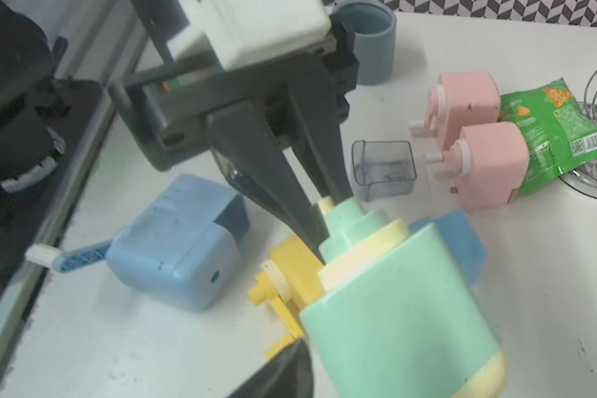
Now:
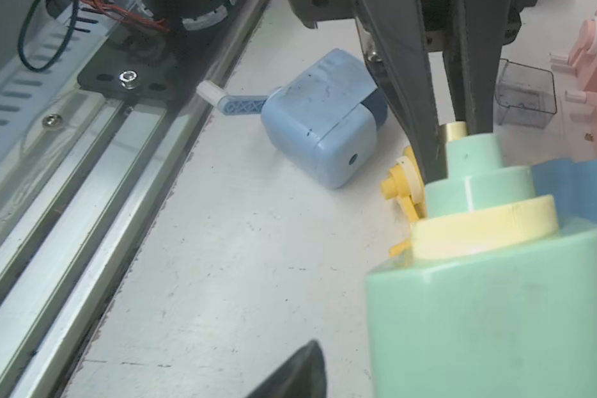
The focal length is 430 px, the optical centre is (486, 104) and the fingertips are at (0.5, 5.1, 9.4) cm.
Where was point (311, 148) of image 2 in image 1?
[167, 279]
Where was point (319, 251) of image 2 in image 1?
[192, 376]
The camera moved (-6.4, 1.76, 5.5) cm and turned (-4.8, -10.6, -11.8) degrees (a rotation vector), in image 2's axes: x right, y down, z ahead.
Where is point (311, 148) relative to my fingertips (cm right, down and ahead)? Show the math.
In image 1: (167, 279)
Lens distortion: small
Corrected for the turn = (167, 279) rotated by (4.8, 10.6, 11.8) degrees = (261, 170)
Shift in x = 261 - 311 = -50 px
Pixels from centre = 261 - 486 = -225 px
Depth = (focal length × move right - pixels from centre × move ahead) / shift = (430 × (-6.4) - (-225) × 5.5) / (-50) = (-2752 - (-1237.5)) / (-50) = -1514.5 / (-50) = 30.3 cm
Right of the camera ≈ -12.4 cm
Down from the camera ≈ 2.9 cm
From the fingertips = (right, down, depth) - fingertips = (-12.4, 2.9, 30.3) - (0.5, 5.1, 9.4) = (-12.9, -2.2, 20.9) cm
Between the fingers? no
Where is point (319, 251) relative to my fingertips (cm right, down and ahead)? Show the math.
In image 1: (192, 376)
Lens distortion: small
Corrected for the turn = (192, 376) rotated by (4.8, 10.6, 11.8) degrees = (268, 255)
Shift in x = 268 - 319 = -51 px
Pixels from centre = 268 - 486 = -218 px
Depth = (focal length × move right - pixels from centre × move ahead) / shift = (430 × (-6.4) - (-218) × 5.5) / (-51) = (-2752 - (-1199)) / (-51) = -1553 / (-51) = 30.5 cm
Right of the camera ≈ -11.9 cm
Down from the camera ≈ 9.7 cm
From the fingertips = (right, down, depth) - fingertips = (-11.9, 9.7, 30.5) - (0.5, 5.1, 9.4) = (-12.4, 4.6, 21.1) cm
Between the fingers? no
